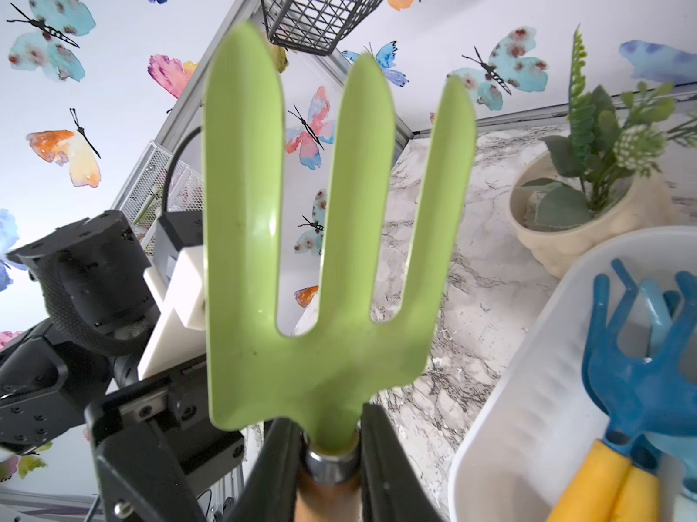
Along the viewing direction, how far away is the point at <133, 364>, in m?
0.157 m
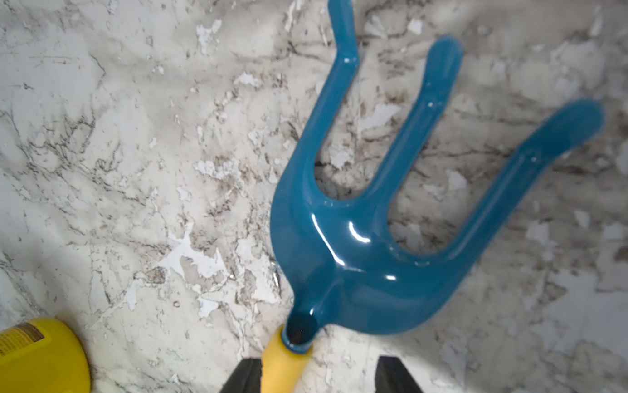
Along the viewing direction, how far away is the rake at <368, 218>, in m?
0.106 m
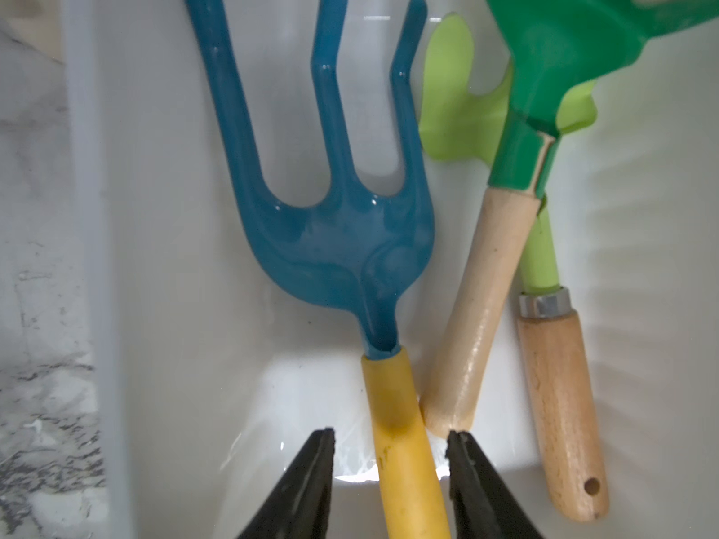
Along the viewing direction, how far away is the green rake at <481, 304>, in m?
0.097 m
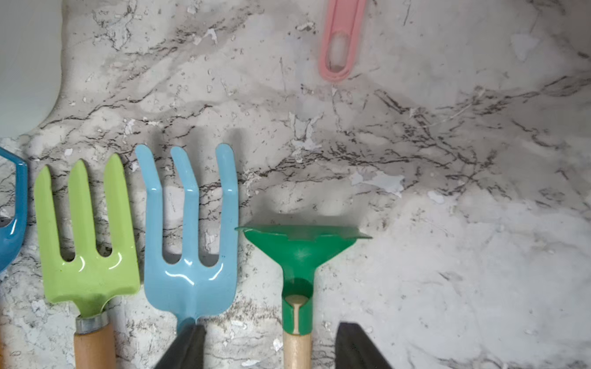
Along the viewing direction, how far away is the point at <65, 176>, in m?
0.190 m
